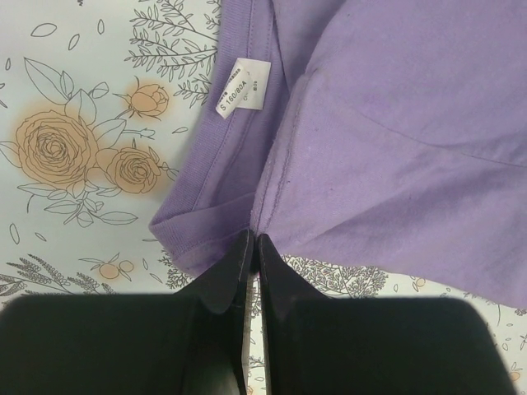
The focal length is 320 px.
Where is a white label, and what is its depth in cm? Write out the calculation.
Location: (244, 92)
Edges: (225, 86), (264, 93)
Size in pixels = sqrt((264 - 225)**2 + (93 - 86)**2) = 40 px
True size ~ 2.1 cm
Distance = focal length * true size / size in pixels = 320 * 2.1 / 40 = 16.8 cm
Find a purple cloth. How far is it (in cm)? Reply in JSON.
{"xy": [389, 164], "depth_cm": 19.1}
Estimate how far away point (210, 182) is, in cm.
18.0
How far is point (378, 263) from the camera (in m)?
0.206
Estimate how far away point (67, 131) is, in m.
0.168
